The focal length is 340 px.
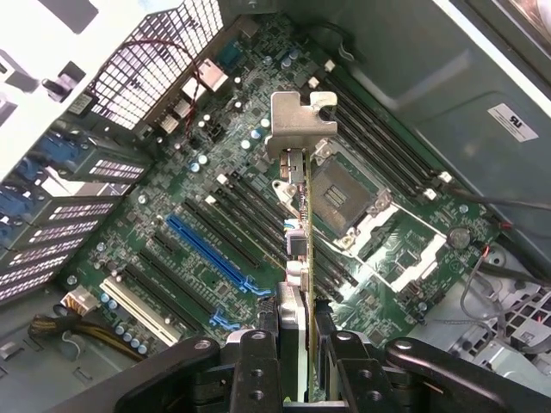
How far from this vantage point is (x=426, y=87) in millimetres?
247

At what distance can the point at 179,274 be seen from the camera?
1.028ft

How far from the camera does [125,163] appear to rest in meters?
0.252

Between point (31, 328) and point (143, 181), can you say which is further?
point (143, 181)

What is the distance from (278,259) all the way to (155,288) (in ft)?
0.383

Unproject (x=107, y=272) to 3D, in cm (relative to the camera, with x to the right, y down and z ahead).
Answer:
(-15.5, 5.7, 31.2)

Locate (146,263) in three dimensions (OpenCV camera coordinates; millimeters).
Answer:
(-118, 49, 311)

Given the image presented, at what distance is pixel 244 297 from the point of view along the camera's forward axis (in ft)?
1.035

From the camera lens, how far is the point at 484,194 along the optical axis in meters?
0.308

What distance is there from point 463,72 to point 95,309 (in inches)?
13.61

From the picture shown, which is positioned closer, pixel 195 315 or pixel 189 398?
pixel 189 398

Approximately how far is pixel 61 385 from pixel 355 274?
24.9 centimetres

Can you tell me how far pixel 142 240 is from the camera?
311 mm

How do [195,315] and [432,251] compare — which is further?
[195,315]

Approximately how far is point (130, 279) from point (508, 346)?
0.316 metres

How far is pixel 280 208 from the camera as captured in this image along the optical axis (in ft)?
1.022

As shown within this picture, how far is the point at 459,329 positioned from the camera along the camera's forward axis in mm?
335
